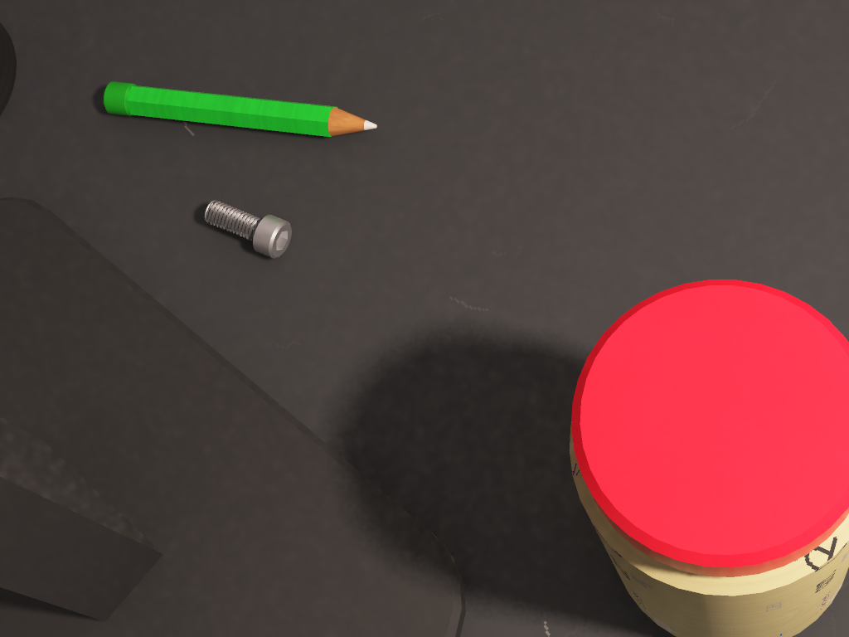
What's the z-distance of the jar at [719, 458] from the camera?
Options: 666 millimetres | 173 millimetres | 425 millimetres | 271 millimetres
271 millimetres
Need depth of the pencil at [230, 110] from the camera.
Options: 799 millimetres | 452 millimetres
452 millimetres
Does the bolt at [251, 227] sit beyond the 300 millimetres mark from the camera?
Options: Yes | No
Yes
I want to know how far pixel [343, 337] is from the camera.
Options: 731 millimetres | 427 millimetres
427 millimetres
